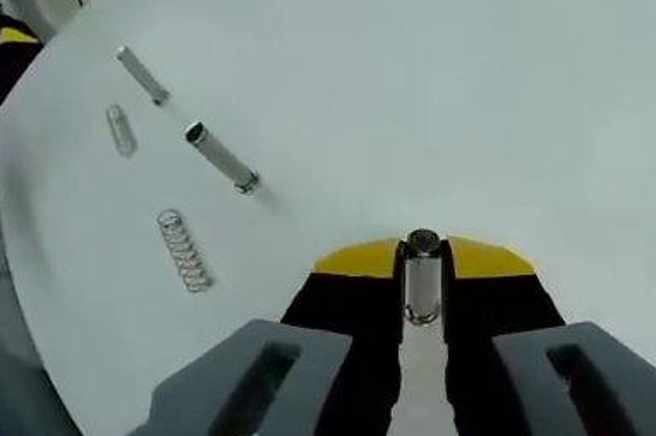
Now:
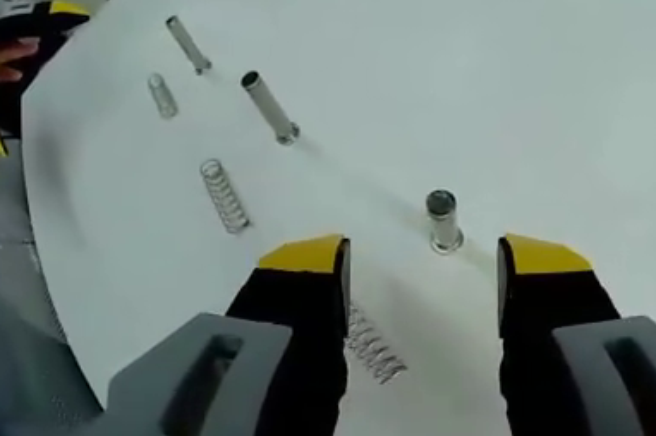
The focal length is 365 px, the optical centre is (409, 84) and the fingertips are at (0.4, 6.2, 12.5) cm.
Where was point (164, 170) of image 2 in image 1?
[124, 216]
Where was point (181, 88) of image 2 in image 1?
[139, 121]
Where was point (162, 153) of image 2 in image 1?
[122, 196]
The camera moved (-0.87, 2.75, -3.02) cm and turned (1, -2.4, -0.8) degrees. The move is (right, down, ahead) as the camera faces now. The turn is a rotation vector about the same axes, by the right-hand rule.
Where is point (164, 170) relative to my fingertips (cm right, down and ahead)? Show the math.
Same point in image 1: (124, 216)
Lens distortion: too large to triangulate
Depth by eye ≈ 21.9 cm
Right of the camera ≈ -18.1 cm
Down from the camera ≈ 6.3 cm
Offset = (right, down, depth) - fingertips = (-18.1, 6.3, 21.9) - (0.4, 6.2, 12.5) = (-18.5, 0.1, 9.4) cm
Would the fingertips close on that exact spot? no
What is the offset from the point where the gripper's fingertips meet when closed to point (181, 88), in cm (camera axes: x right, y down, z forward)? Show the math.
Same point in image 1: (139, 121)
Lens distortion: too large to triangulate
Depth by eye ≈ 27.3 cm
Right of the camera ≈ -19.9 cm
Down from the camera ≈ 0.3 cm
Offset = (right, down, depth) - fingertips = (-19.9, 0.3, 27.3) - (0.4, 6.2, 12.5) = (-20.3, -5.9, 14.8) cm
Would the fingertips close on that exact spot? no
